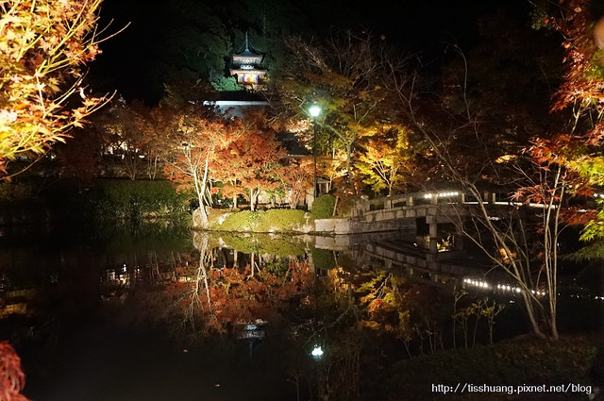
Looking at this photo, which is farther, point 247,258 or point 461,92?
point 247,258

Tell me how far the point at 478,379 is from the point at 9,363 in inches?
196

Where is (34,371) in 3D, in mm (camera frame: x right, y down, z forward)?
(-4080, 2605, 7426)

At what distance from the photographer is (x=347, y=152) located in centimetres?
2303

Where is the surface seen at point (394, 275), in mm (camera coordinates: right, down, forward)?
(2708, 2222, 14328)

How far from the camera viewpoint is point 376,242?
21.1 m

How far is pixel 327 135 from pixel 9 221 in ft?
68.3

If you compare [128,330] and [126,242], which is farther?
[126,242]

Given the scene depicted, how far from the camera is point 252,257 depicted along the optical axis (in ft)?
59.4

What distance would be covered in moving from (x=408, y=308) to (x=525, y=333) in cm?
287

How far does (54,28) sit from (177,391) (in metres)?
4.71

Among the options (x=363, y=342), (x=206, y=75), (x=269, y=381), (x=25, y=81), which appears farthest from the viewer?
(x=206, y=75)

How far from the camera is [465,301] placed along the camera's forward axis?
35.6ft

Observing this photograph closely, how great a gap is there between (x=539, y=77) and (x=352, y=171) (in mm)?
12264

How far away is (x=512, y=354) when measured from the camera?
6488 millimetres

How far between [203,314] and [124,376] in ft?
11.4

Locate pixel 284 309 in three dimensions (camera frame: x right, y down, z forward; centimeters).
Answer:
(-40, 246, 1104)

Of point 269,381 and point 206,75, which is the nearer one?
point 269,381

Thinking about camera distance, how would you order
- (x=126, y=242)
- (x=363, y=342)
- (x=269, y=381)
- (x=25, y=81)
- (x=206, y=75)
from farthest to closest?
(x=206, y=75)
(x=126, y=242)
(x=363, y=342)
(x=269, y=381)
(x=25, y=81)

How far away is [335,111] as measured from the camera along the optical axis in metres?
22.8

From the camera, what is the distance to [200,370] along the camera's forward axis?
7.38m

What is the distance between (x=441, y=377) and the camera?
240 inches

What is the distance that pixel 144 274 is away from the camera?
50.4 feet
